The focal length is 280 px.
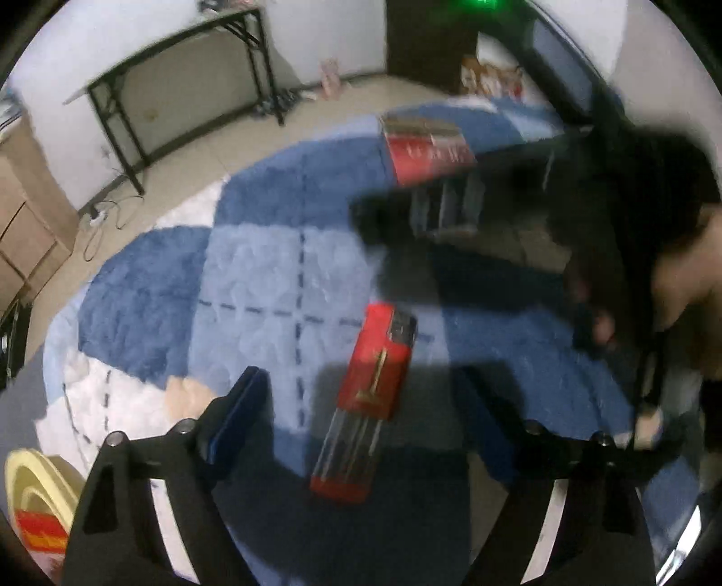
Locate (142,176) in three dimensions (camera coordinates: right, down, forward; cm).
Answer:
(-116.1, -67.5, 103.9)

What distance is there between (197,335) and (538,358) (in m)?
0.171

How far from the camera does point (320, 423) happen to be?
0.105 metres

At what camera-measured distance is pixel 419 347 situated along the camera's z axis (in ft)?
0.385

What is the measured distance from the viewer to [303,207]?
15.4 cm

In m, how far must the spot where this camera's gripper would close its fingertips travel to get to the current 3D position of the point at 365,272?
0.049

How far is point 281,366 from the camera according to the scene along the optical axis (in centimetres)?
11.6

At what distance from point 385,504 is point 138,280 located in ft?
0.618

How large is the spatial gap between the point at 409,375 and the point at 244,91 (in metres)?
1.771

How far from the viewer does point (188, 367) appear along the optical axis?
0.115 m

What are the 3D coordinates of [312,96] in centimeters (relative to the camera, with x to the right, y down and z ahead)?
(-25.5, -119.9, 126.7)

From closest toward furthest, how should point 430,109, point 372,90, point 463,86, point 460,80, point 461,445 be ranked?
point 461,445 → point 430,109 → point 463,86 → point 460,80 → point 372,90

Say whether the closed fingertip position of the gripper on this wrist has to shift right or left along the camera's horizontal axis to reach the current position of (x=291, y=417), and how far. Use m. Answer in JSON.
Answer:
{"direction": "left", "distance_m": 0.027}

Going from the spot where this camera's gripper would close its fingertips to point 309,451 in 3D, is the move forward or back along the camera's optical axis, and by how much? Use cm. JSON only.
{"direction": "back", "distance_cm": 3.1}

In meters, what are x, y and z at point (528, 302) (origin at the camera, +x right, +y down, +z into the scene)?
(0.089, 0.001, 0.123)

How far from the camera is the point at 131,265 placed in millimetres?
146

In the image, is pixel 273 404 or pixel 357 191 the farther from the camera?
pixel 357 191

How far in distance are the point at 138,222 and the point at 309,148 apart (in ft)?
3.701

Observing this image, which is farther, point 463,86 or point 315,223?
point 463,86

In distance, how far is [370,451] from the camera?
9.8cm

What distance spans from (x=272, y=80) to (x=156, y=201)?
29.40 inches

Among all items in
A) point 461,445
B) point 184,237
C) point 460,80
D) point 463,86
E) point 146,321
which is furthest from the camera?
point 460,80

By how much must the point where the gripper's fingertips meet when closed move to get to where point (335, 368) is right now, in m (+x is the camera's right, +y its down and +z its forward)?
(-0.009, -0.006, -0.015)

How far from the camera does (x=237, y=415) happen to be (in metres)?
0.083

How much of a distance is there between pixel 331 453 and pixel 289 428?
0.067ft

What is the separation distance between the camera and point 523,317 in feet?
0.395
